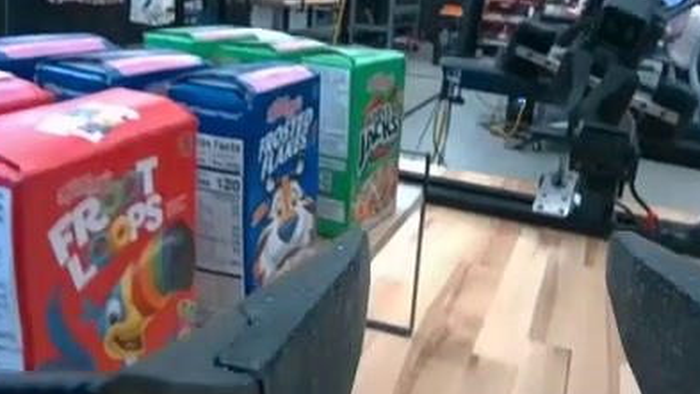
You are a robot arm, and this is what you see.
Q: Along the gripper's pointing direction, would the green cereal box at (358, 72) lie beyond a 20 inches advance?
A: Nope
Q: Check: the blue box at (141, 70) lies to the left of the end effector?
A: Yep
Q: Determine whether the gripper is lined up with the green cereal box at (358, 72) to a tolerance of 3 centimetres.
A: Nope
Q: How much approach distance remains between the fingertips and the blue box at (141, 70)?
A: Roughly 17.1 centimetres
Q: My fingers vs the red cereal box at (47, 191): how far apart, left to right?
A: Left: 11.0 centimetres
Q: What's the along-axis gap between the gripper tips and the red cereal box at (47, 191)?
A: Roughly 3.7 centimetres
